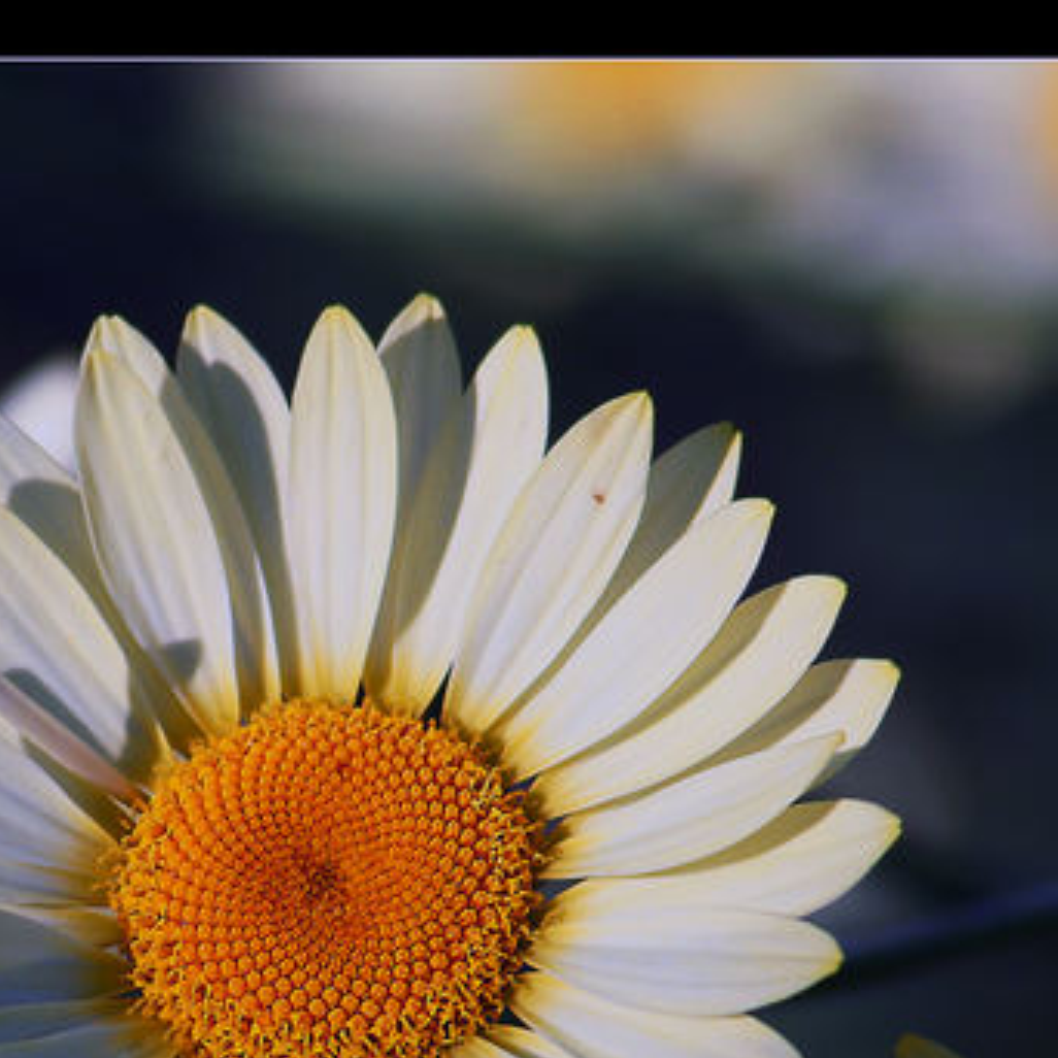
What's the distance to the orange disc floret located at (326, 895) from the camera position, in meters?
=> 0.109 m from the camera.
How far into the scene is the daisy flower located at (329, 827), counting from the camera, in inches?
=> 4.3 in, roughly.
